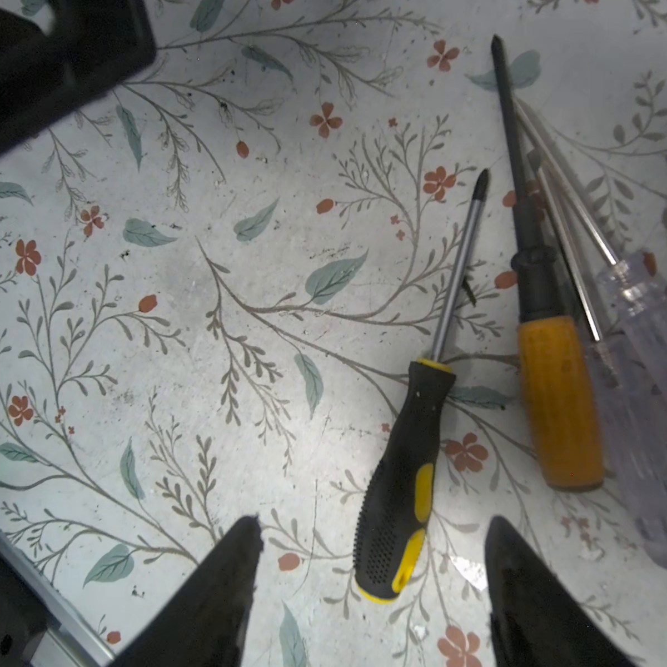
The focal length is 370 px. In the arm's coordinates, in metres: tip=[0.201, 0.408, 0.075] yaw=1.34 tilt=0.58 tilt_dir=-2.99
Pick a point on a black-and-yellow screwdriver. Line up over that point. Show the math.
Black-and-yellow screwdriver: at (407, 462)
Going straight down, the gripper lands at: (396, 483)
Offset right in the picture ≈ 0.004 m
Offset up in the picture ≈ 0.006 m
Picture right, in the arm's axes = (cos(yaw), sin(yaw)) = (cos(1.34), sin(1.34)) = (0.229, 0.973)
Picture up, in the arm's axes = (-sin(yaw), cos(yaw)) = (-0.973, 0.229)
Move = offset right × picture right + offset up × picture up = 0.004 × (0.229, 0.973) + 0.006 × (-0.973, 0.229) = (-0.005, 0.005) m
Target = tip + move = (0.201, 0.408) + (-0.005, 0.005) = (0.196, 0.413) m
Length of the move = √((-0.005)² + 0.005²) = 0.007 m
Lined up already (within 0.02 m)? 0.007 < 0.02, so yes
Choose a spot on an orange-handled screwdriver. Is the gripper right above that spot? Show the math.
Orange-handled screwdriver: at (560, 403)
Going straight down, the gripper lands at: (396, 483)
Offset right in the picture ≈ 0.056 m
Offset up in the picture ≈ 0.028 m
Picture right, in the arm's axes = (cos(yaw), sin(yaw)) = (cos(1.34), sin(1.34)) = (0.229, 0.973)
Picture up, in the arm's axes = (-sin(yaw), cos(yaw)) = (-0.973, 0.229)
Move = offset right × picture right + offset up × picture up = 0.056 × (0.229, 0.973) + 0.028 × (-0.973, 0.229) = (-0.014, 0.061) m
Target = tip + move = (0.201, 0.408) + (-0.014, 0.061) = (0.187, 0.469) m
Length of the move = √((-0.014)² + 0.061²) = 0.063 m
Lined up (within 0.02 m)? 0.063 ≥ 0.02, so no
